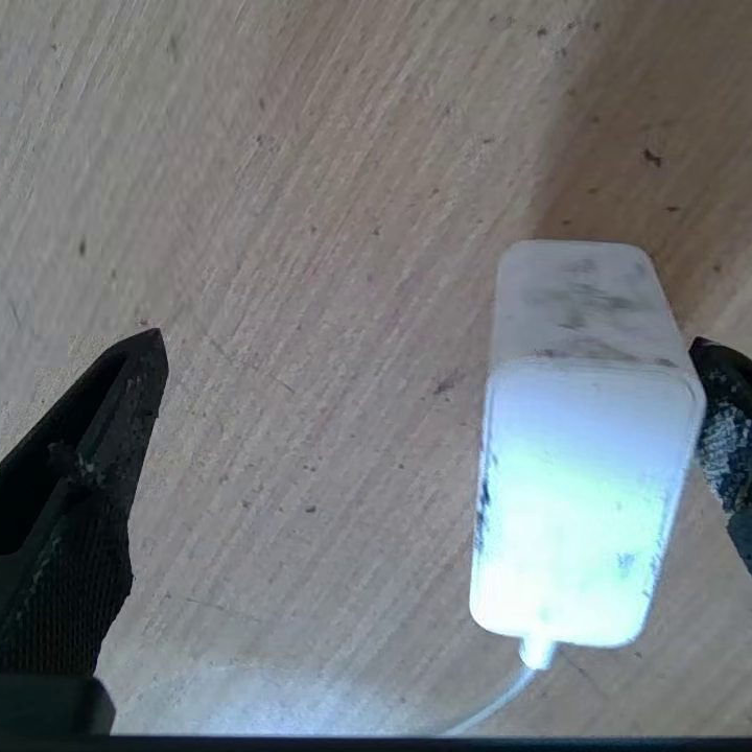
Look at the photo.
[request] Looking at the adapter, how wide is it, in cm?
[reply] Width-wise, the adapter comes in at 2.8 cm.
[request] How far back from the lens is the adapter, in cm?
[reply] Looking through the camera, the adapter is about 9.6 cm away.
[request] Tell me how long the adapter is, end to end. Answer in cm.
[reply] The real-world length of the adapter comes to approximately 6.9 cm.
